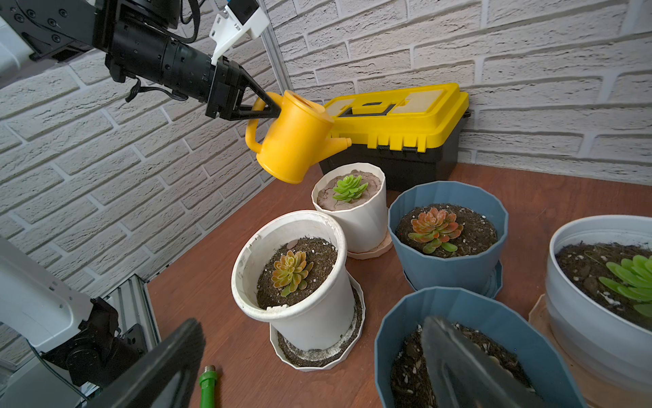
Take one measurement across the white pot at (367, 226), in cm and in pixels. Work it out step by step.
Actual size ≈ 17.6 cm
Opposite edges: (346, 165), (354, 257)
Apparent size = √((354 − 346)² + (257 − 165)²) = 92 px
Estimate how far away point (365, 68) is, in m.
0.620
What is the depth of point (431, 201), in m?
0.364
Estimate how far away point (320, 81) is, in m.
0.751
